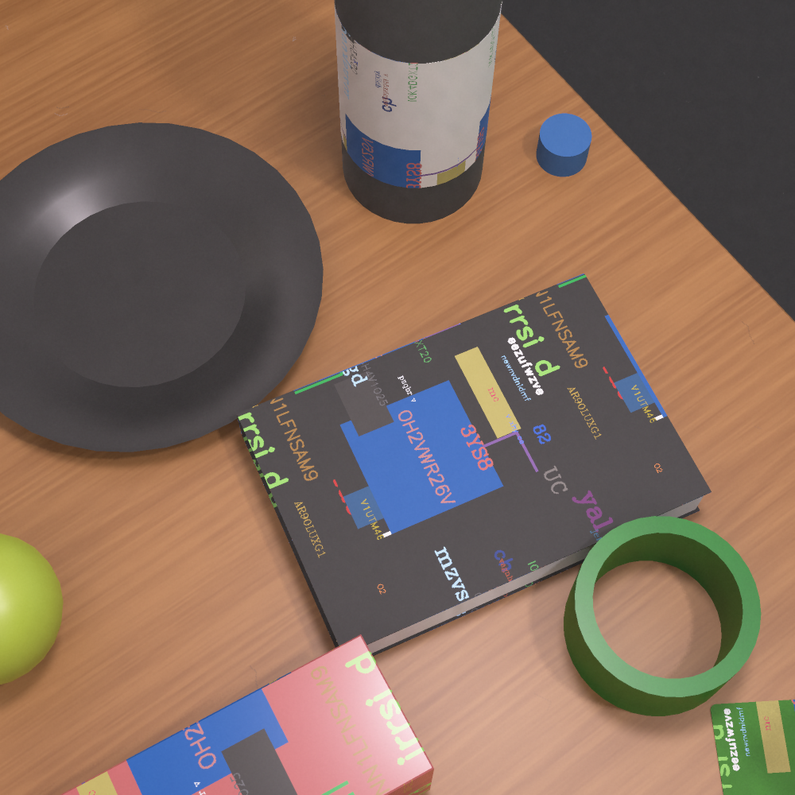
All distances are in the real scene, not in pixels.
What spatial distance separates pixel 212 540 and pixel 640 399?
25.0cm

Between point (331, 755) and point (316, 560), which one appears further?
point (316, 560)

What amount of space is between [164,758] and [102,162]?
37.9 centimetres

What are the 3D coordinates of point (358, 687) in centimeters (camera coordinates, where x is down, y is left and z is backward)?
(13.8, 1.8, -64.7)

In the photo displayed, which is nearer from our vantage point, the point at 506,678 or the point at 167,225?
the point at 506,678

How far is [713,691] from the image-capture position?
0.680 m

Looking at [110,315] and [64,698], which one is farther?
[110,315]

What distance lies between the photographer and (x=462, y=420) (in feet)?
2.448

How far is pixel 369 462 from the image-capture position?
736 millimetres

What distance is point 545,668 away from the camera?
72.1 centimetres

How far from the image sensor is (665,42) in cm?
202.3

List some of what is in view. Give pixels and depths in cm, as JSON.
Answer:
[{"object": "cylinder", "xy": [564, 145], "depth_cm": 83.2}, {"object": "plate", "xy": [149, 286], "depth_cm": 80.9}]

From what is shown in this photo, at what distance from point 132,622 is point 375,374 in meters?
0.189

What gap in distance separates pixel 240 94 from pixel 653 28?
1.309 m

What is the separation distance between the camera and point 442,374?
2.486ft

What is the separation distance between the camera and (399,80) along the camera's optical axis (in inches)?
27.82

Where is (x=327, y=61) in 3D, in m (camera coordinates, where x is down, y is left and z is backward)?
(-0.219, 0.045, -0.884)

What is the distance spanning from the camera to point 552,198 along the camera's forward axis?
0.842 meters
